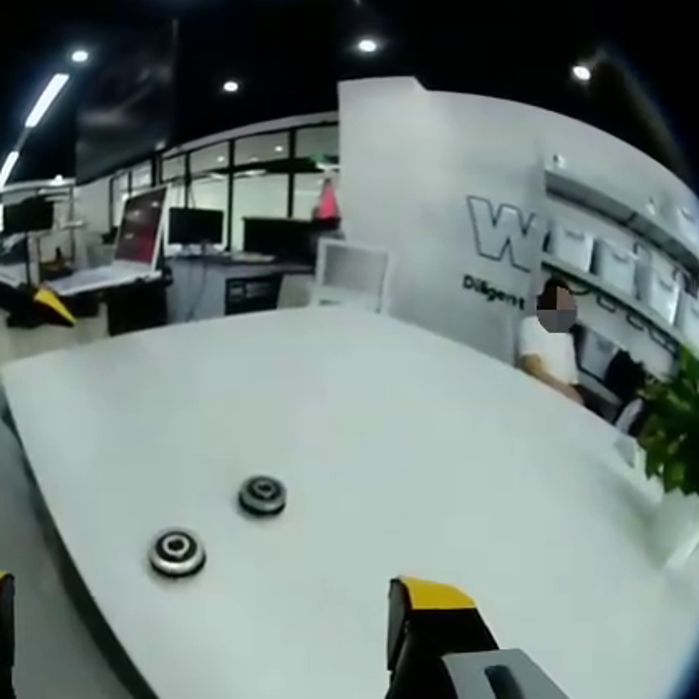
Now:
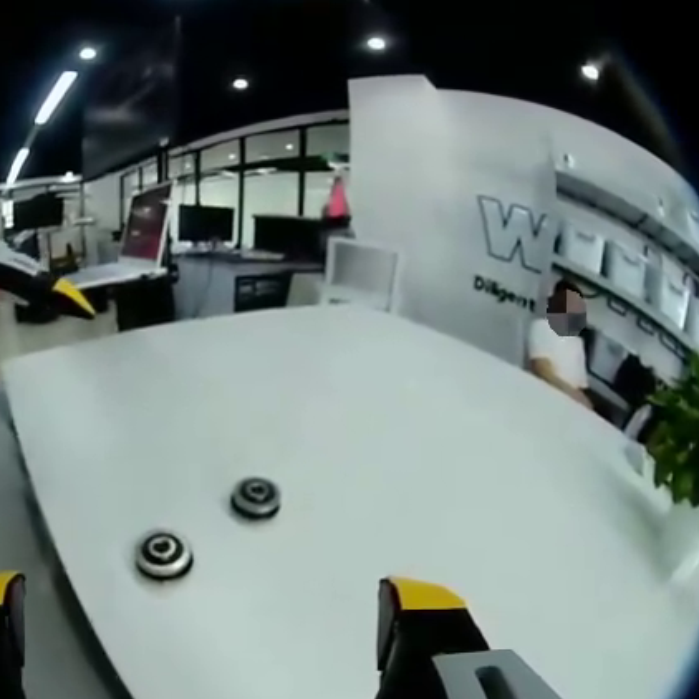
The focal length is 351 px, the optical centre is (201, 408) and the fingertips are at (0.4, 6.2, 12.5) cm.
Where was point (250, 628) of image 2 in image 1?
[265, 623]
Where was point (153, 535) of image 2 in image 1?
[166, 534]
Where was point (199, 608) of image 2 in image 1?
[212, 607]
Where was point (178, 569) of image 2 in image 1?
[192, 566]
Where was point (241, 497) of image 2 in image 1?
[248, 495]
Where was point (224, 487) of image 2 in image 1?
[231, 486]
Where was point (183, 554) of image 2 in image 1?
[196, 551]
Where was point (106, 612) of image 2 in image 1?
[122, 610]
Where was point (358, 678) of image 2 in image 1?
[369, 674]
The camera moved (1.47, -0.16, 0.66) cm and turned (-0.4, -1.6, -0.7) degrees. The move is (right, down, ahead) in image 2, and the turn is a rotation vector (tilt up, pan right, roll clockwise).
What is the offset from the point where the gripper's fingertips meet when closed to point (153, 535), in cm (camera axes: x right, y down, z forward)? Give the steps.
Same point in image 1: (166, 534)
Lens distortion: small
With the camera's turn undone = (166, 534) rotated by (0.4, 1.6, 0.7) degrees = (174, 531)
Shift in x = 174 − 153 = 21 px
Pixels from centre = 174 − 201 = -27 px
Depth = (focal length × move right − pixels from centre × move ahead) / shift = (351 × 1.47 − (-27) × 0.66) / 21 = (515.97 − (-17.82)) / 21 = 533.79 / 21 = 25.4 cm
Right of the camera ≈ -3.7 cm
Down from the camera ≈ 9.8 cm
From the fingertips = (right, down, depth) − fingertips = (-3.7, 9.8, 25.4) − (0.4, 6.2, 12.5) = (-4.1, 3.6, 12.9) cm
Between the fingers? no
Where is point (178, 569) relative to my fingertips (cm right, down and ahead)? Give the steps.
Same point in image 1: (192, 566)
Lens distortion: small
With the camera's turn undone = (192, 566) rotated by (0.4, 1.6, 0.7) degrees = (200, 563)
Shift in x = 200 − 178 = 22 px
Pixels from centre = 200 − 201 = -1 px
Depth = (focal length × move right − pixels from centre × move ahead) / shift = (351 × 1.47 − (-1) × 0.66) / 22 = (515.97 − (-0.66)) / 22 = 516.63 / 22 = 23.5 cm
Right of the camera ≈ -1.6 cm
Down from the camera ≈ 11.7 cm
From the fingertips = (right, down, depth) − fingertips = (-1.6, 11.7, 23.5) − (0.4, 6.2, 12.5) = (-2.0, 5.5, 11.0) cm
Between the fingers? no
